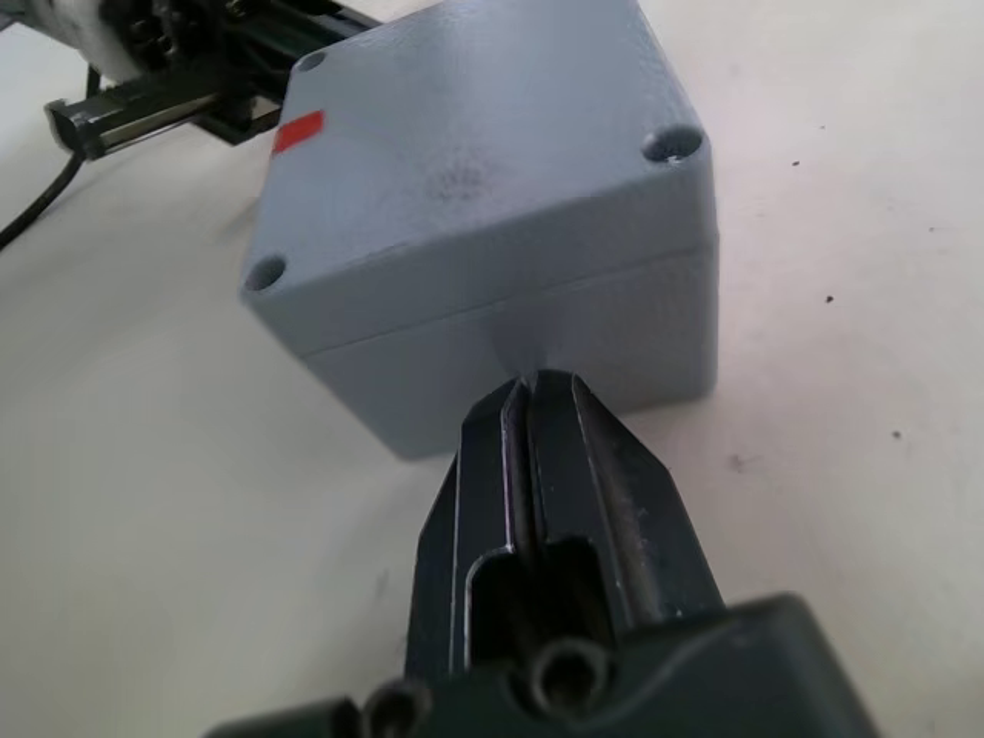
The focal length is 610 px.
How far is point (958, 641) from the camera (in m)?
0.089
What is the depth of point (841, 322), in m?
0.122
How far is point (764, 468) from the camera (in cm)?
10.6
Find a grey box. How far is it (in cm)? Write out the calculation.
Position in the image: (494, 216)
Edge pixels: (245, 267), (710, 169)
Apparent size = √((710 − 245)² + (267 − 169)²) = 475 px
Physical size ≈ 6.5 cm
Distance from the camera = focal length × physical size ÷ apparent size = 610 × 6.5 ÷ 475 = 8.3 cm
